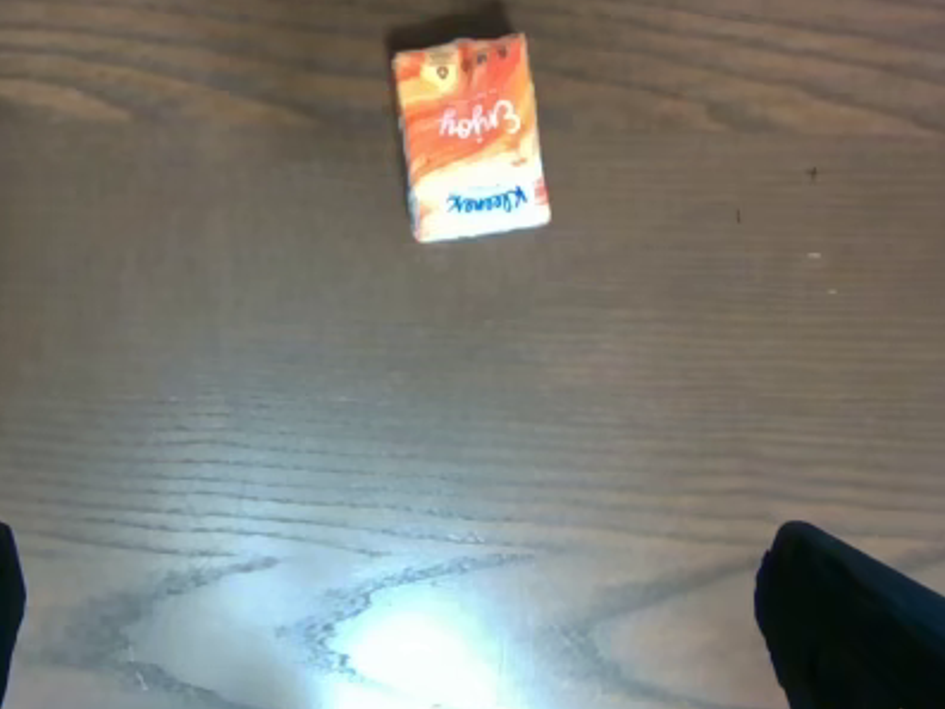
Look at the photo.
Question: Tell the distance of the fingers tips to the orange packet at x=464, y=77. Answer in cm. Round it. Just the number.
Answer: 23

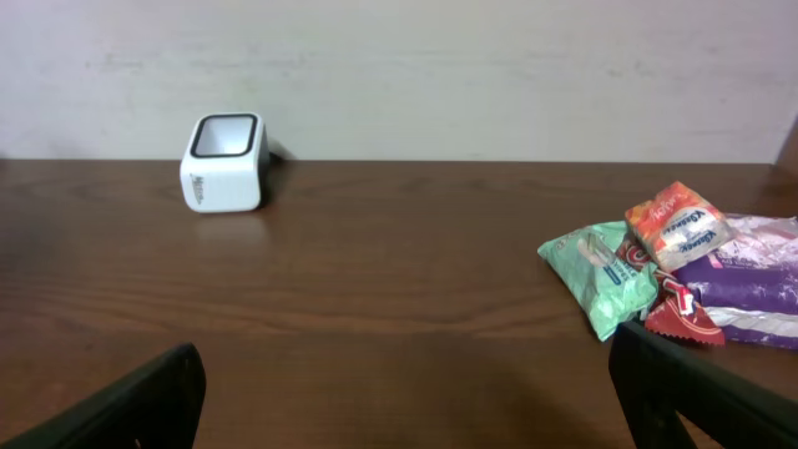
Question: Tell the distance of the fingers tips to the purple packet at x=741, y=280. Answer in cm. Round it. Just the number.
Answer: 32

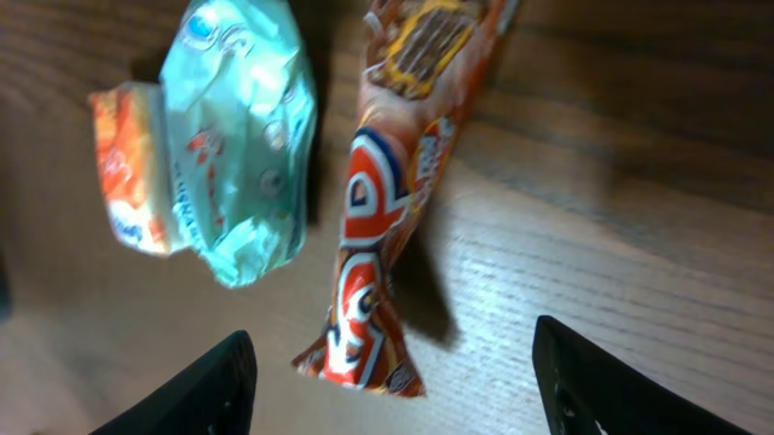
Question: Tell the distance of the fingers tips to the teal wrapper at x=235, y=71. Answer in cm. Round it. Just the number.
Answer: 10

